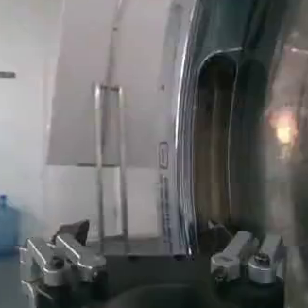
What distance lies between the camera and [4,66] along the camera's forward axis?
214.6 centimetres

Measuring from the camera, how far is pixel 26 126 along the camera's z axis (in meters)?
2.162

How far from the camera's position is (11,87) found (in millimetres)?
2150

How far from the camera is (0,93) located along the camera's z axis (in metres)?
2.123

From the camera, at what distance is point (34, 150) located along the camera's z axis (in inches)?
85.35

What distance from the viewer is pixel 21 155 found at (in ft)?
7.002
